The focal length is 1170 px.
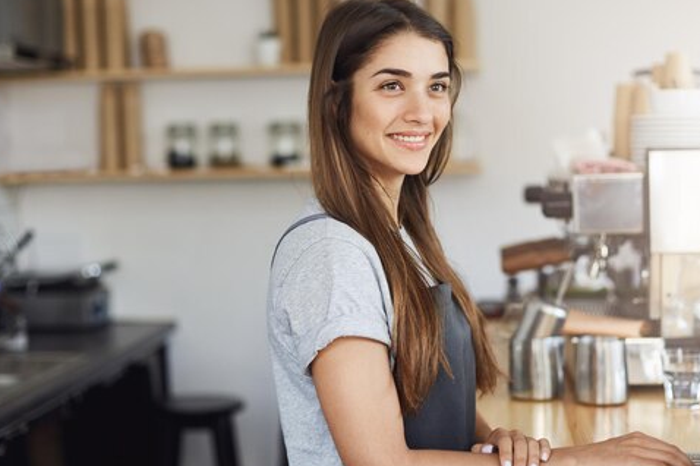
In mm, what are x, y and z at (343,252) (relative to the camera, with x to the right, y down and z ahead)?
(-9, 27, 1598)

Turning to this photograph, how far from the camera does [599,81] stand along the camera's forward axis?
423cm

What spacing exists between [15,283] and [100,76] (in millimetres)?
808

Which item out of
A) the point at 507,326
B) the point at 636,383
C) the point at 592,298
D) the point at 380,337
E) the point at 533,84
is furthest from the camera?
the point at 533,84

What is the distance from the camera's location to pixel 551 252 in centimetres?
260

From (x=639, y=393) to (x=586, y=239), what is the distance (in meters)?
0.52

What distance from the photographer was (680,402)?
212 cm

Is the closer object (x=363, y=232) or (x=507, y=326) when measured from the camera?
(x=363, y=232)

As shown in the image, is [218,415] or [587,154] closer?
[587,154]

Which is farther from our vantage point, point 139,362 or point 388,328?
point 139,362

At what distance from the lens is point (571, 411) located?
7.08 feet

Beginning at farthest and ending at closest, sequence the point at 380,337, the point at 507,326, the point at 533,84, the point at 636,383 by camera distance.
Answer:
1. the point at 533,84
2. the point at 507,326
3. the point at 636,383
4. the point at 380,337

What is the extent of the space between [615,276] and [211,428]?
5.15 feet

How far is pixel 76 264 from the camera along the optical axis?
4.50 m

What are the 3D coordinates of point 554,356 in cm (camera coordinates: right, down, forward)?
(39, 24, 225)

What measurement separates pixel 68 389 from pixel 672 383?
184 centimetres

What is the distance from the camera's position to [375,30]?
1.74 metres

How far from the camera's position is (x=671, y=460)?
1.59 metres

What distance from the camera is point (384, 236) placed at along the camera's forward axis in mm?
1686

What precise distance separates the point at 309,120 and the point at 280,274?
26cm

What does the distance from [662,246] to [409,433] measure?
740 mm

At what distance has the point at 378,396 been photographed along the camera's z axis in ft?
5.04

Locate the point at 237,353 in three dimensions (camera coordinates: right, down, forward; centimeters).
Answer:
(-43, 46, 448)
